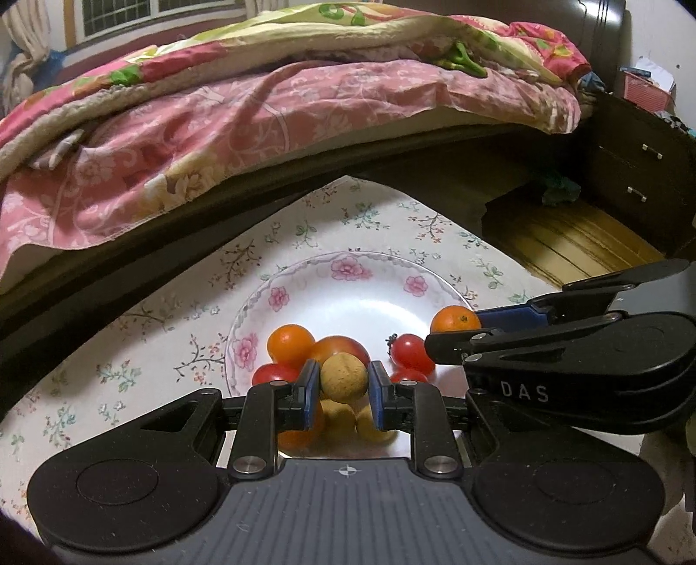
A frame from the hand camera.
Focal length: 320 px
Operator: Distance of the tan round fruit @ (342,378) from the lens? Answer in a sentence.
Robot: Looking through the camera, the tan round fruit @ (342,378) is about 14.2 centimetres away.
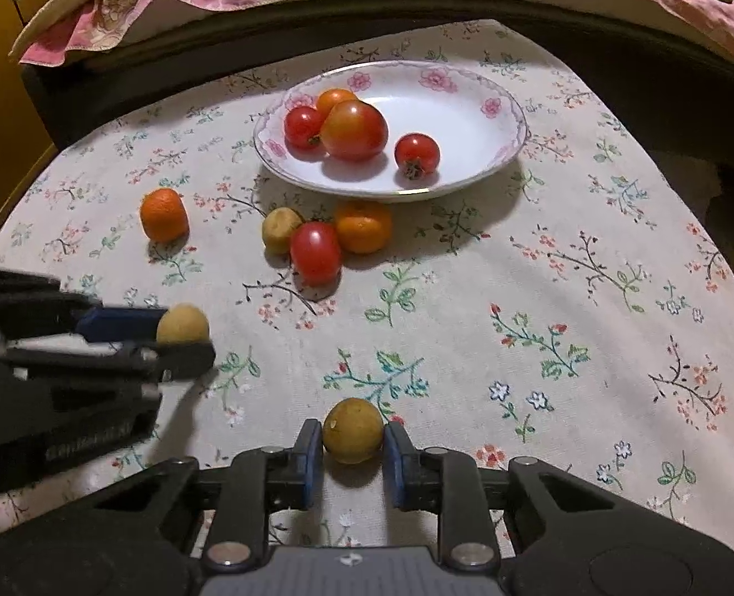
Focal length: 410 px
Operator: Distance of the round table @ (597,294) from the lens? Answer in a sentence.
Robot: Looking through the camera, the round table @ (597,294) is about 20.2 centimetres away.
